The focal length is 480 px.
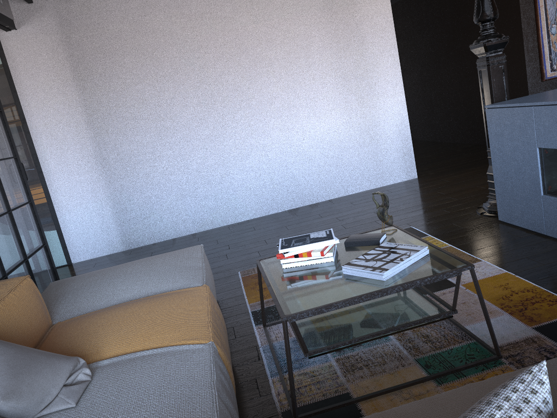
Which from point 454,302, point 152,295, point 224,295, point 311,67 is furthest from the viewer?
point 311,67

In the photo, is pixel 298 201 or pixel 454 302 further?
pixel 298 201

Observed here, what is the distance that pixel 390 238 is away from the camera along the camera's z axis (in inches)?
92.4

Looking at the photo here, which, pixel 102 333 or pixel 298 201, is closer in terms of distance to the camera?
pixel 102 333

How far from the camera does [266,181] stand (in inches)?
209

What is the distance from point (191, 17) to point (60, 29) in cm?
127

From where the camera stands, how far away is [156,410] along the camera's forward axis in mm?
1339

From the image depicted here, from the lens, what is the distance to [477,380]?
179cm

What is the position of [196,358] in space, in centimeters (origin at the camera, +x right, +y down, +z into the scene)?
(-28, 50, 165)

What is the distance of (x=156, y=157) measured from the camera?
16.6ft

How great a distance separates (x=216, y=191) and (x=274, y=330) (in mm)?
2886

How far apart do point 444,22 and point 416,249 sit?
19.9 feet

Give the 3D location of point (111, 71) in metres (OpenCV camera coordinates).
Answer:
(-1.68, -1.42, 4.85)

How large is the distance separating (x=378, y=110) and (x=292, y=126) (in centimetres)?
99

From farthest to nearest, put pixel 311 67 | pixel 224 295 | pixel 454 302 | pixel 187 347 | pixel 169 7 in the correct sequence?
pixel 311 67 → pixel 169 7 → pixel 224 295 → pixel 454 302 → pixel 187 347

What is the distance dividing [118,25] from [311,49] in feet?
6.48

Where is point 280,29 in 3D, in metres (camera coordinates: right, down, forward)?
(0.03, -1.91, 5.05)

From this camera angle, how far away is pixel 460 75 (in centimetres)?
693

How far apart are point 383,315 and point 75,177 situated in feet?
13.0

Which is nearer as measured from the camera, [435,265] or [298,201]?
[435,265]

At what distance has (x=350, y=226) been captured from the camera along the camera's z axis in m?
4.22

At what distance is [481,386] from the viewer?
1.20 meters

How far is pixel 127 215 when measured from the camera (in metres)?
5.12
